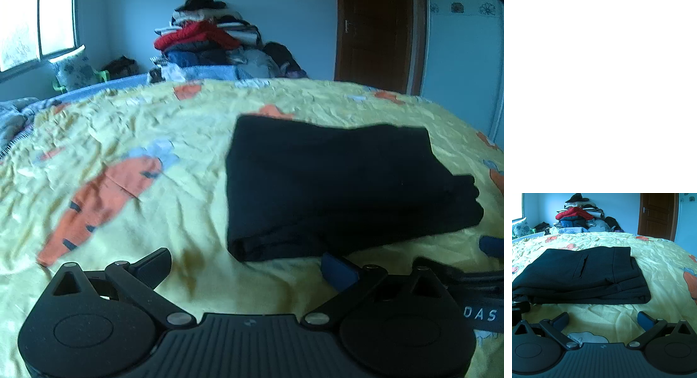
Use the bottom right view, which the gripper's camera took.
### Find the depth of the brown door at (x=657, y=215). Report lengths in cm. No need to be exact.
Approximately 177 centimetres.

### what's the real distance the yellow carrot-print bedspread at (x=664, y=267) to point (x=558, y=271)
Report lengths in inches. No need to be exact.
Straight line: 11 inches.

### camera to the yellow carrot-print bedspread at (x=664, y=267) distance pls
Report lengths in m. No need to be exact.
Maybe 0.26 metres.

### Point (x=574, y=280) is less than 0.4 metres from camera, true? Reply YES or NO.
YES

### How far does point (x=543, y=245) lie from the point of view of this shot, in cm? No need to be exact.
Somewhere near 47 centimetres.

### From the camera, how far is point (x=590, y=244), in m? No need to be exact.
Close to 0.42 metres.

